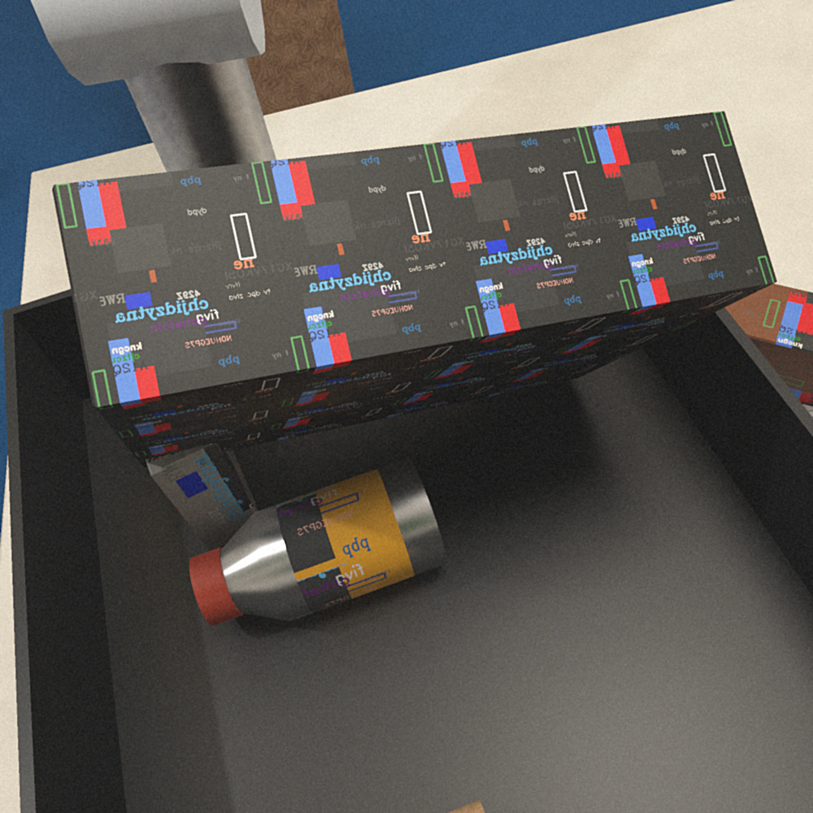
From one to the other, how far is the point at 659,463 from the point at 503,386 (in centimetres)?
8.4

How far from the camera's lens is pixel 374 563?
316 millimetres

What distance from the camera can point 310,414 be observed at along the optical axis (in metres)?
0.297

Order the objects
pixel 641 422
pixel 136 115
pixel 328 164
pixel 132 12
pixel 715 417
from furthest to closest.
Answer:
pixel 136 115 → pixel 641 422 → pixel 715 417 → pixel 132 12 → pixel 328 164

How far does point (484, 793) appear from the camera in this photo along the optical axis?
29.7 centimetres

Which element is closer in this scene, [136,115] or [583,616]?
[583,616]

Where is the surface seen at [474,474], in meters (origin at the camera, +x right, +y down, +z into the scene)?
(0.033, 0.033, 0.376)

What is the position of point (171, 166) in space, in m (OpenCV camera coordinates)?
(-0.119, -0.122, 0.398)

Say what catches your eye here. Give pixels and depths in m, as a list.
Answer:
- box (397, 276): 0.224 m

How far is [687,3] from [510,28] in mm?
497

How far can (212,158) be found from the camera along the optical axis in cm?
38.8

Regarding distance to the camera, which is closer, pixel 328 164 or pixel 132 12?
pixel 328 164

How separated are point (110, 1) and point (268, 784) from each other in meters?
0.319

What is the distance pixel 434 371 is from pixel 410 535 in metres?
0.080

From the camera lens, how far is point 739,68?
535mm

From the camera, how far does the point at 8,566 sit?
0.383m

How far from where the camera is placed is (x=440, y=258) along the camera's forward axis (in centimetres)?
22.8

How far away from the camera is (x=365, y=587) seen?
1.059ft
